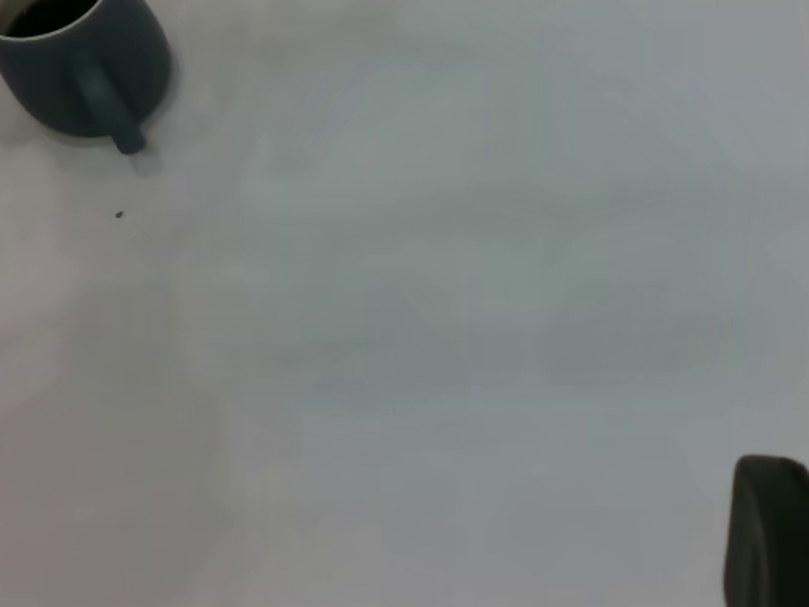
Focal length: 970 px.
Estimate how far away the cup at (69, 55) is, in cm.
54.3
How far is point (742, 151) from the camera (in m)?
0.574
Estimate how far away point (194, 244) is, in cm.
55.6
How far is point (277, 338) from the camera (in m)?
0.525
